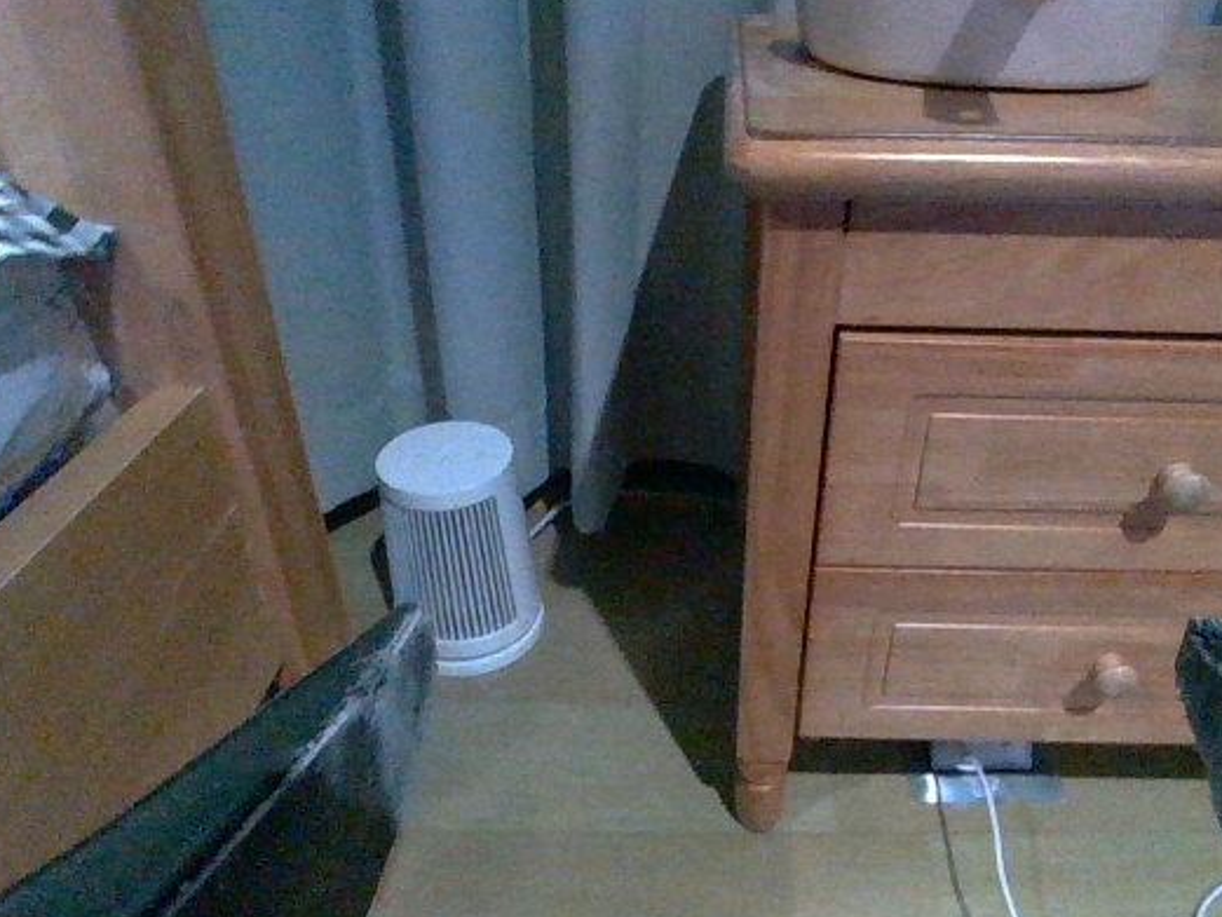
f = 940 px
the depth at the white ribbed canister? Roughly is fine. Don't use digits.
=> twenty-nine inches
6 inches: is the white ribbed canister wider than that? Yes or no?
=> no
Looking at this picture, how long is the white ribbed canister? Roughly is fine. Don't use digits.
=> nine inches
